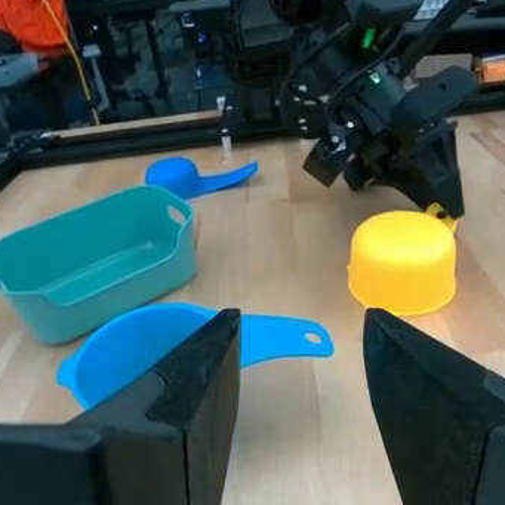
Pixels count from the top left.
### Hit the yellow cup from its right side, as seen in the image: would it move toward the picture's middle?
Yes

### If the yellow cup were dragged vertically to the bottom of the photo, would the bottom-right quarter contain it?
Yes

